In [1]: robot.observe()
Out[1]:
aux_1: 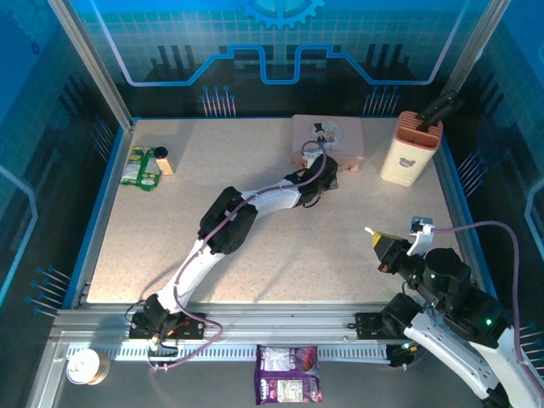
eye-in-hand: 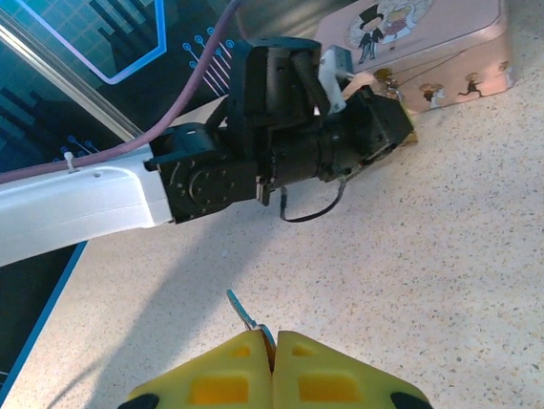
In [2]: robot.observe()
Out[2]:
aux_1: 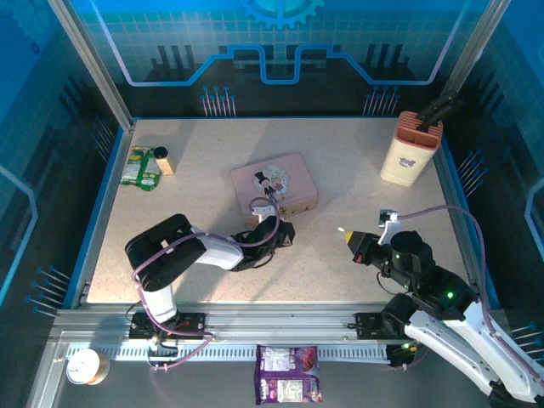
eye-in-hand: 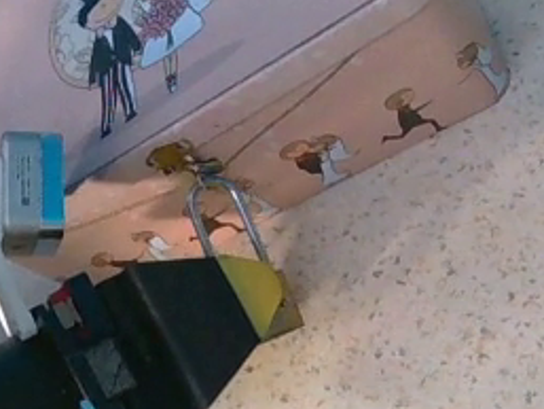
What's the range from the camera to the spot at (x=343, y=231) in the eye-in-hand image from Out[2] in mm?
Approx. 369 mm.
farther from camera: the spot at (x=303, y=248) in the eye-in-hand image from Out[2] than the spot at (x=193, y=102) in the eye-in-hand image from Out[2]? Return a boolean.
True
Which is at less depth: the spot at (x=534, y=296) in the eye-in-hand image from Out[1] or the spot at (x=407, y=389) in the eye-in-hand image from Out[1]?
The spot at (x=407, y=389) in the eye-in-hand image from Out[1].
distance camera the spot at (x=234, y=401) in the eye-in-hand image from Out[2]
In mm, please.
Approx. 365 mm.
